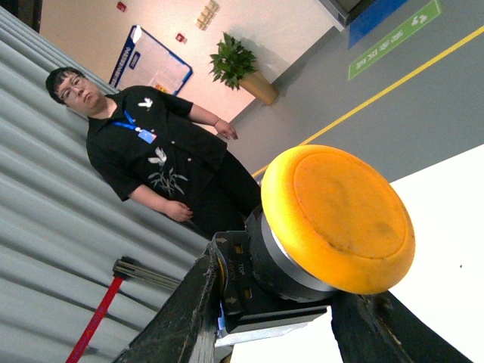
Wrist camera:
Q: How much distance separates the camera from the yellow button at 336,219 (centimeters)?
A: About 6.7 cm.
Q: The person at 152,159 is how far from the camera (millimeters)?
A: About 1264 mm.
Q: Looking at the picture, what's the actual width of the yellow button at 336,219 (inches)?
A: About 1.6 in.
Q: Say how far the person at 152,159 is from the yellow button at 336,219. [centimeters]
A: About 126.8 cm.
